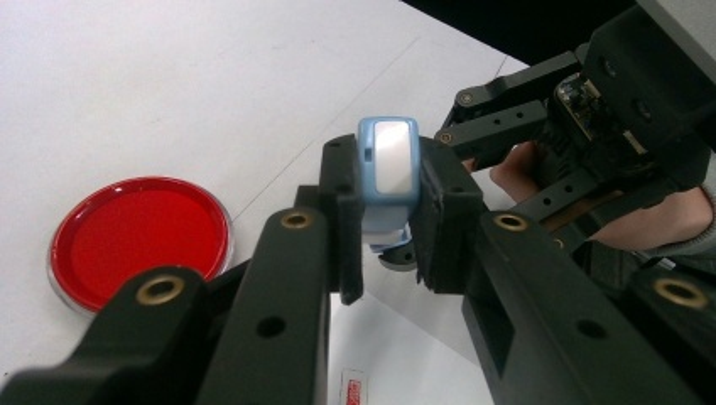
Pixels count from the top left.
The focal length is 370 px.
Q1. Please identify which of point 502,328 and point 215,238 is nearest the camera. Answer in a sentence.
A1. That's point 502,328.

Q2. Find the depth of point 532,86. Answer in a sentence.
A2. That's 16.3 cm.

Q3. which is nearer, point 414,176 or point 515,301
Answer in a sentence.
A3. It's point 515,301.

